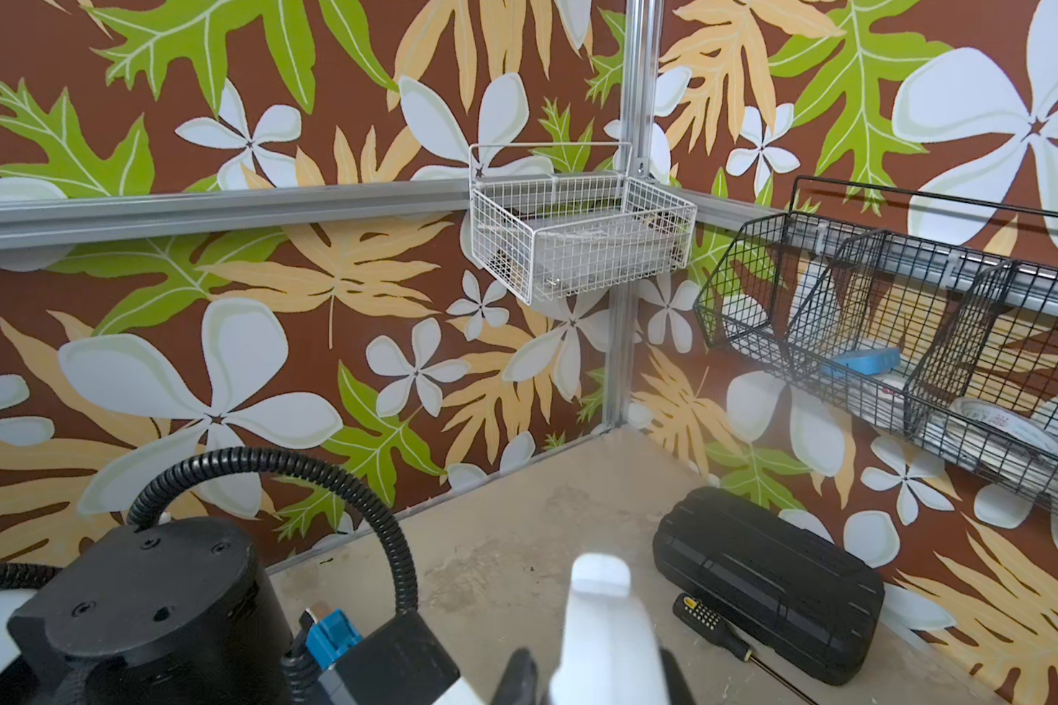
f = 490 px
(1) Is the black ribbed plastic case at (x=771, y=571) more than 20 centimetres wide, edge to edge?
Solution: no
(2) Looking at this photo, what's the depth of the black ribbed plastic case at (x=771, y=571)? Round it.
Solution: Close to 55 centimetres.
